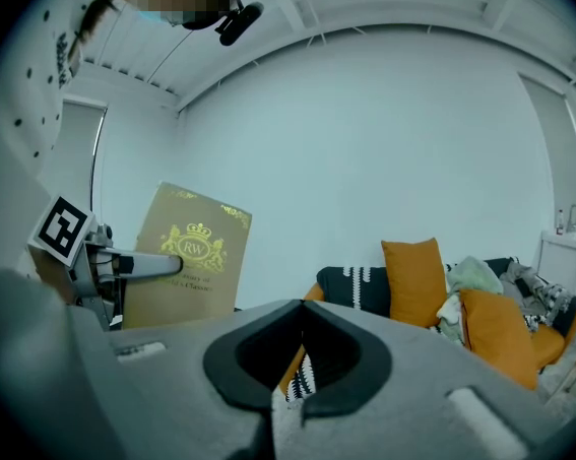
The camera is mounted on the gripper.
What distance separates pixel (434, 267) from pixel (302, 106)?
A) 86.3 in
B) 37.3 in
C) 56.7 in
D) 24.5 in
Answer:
C
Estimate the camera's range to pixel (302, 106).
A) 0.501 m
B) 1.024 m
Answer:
B
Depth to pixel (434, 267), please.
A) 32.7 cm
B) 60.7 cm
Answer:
B
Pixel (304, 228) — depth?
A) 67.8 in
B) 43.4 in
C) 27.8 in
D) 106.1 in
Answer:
B
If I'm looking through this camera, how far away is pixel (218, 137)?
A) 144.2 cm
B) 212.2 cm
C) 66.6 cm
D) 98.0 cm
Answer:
A
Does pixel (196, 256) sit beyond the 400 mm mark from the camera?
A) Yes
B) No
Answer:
B
